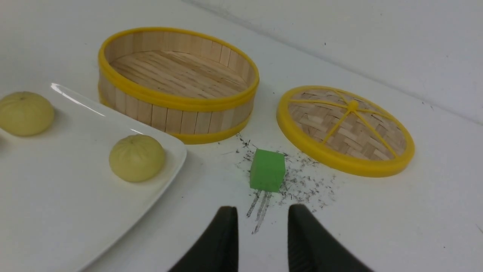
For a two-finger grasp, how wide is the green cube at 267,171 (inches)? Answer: I'd put it at 1.6in.
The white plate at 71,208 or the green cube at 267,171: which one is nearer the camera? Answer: The white plate is the nearer one.
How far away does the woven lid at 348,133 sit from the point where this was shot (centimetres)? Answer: 49.4cm.
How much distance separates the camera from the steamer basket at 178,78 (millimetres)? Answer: Around 520mm.
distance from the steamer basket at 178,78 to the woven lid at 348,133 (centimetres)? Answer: About 26.5cm.
